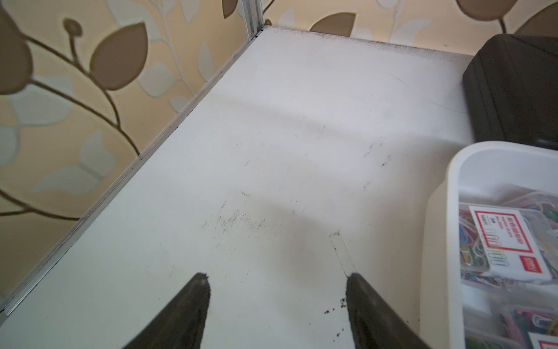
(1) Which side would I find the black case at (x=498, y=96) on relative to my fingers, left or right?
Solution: The side of the gripper that the black case at (x=498, y=96) is on is the right.
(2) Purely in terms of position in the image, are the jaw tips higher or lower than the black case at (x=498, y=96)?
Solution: The jaw tips are lower in the image.
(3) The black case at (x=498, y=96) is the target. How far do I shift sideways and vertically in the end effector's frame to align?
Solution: The sideways and vertical offset from the gripper's axis to the black case at (x=498, y=96) is 25.9 cm to the right and 6.1 cm up.
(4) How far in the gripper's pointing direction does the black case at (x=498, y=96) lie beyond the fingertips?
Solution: Measured along the approach axis, the fingertips are short of the black case at (x=498, y=96) by 18.0 cm.
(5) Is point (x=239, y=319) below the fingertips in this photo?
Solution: Yes.
